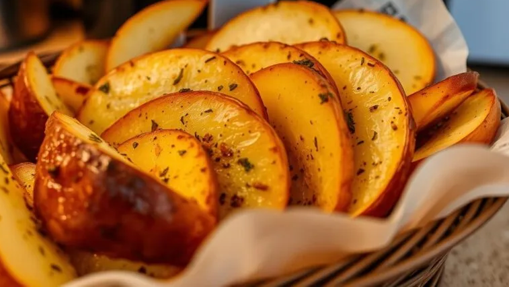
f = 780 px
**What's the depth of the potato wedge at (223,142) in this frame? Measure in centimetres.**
About 36.0 centimetres.

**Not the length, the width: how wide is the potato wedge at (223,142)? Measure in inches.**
About 2.1 inches.

